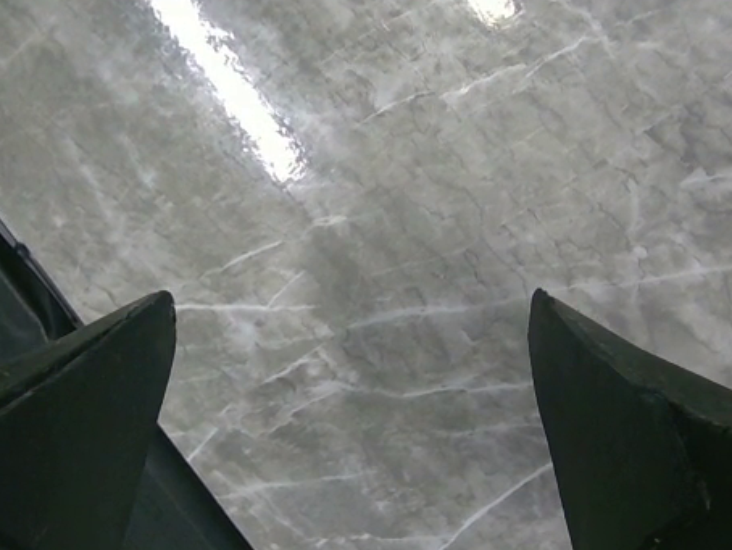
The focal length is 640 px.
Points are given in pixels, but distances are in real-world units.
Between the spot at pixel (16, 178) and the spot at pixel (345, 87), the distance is 12.2 cm.
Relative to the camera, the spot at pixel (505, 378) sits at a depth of 21.6 cm.
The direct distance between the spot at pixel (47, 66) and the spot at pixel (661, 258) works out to 21.3 cm.
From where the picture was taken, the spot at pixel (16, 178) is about 22.2 cm away.
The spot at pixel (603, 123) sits 19.3 cm from the camera.
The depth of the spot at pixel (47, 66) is 21.1 cm.
